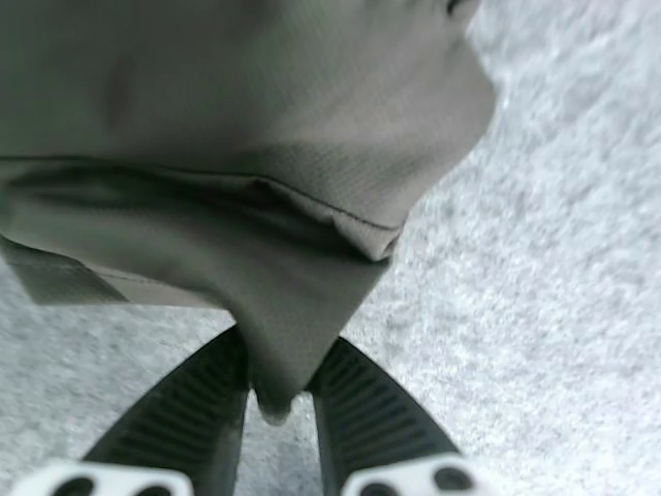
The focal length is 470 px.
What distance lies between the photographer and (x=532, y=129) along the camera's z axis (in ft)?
0.47

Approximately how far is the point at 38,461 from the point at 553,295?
22.9 centimetres

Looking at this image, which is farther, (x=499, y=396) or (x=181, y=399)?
(x=499, y=396)

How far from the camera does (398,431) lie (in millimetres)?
88

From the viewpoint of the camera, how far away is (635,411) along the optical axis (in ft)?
0.60

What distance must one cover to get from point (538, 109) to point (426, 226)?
49 mm

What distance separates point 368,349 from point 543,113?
101 mm

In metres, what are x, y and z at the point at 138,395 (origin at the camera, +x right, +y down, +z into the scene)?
(-0.076, 0.062, 0.194)

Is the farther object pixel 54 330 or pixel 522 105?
pixel 54 330

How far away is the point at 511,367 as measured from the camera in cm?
17.8

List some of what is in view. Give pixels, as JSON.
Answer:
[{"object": "cloth", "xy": [239, 124]}]

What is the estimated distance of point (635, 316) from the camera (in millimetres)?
167

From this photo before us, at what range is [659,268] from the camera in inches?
6.26

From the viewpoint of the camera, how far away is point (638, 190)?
149 mm

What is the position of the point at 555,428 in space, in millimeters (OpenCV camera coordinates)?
(92, 74, 188)

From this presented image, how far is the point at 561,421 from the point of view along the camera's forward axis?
187 millimetres

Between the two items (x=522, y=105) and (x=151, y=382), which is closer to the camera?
(x=522, y=105)

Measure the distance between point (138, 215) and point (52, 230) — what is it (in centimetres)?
2.7
